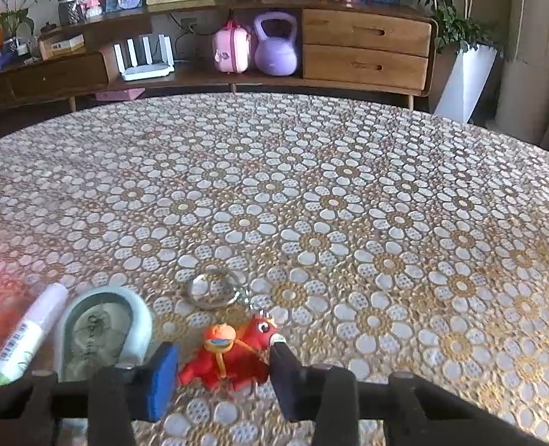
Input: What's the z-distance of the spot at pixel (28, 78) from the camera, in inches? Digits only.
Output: 57.3
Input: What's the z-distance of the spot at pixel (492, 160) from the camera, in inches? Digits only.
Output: 13.1
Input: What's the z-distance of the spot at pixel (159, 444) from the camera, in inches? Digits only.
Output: 5.4
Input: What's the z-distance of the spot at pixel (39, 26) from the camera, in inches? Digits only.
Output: 62.3
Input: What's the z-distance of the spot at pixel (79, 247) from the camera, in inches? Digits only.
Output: 9.2
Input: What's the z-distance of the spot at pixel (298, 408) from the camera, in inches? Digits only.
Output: 3.7
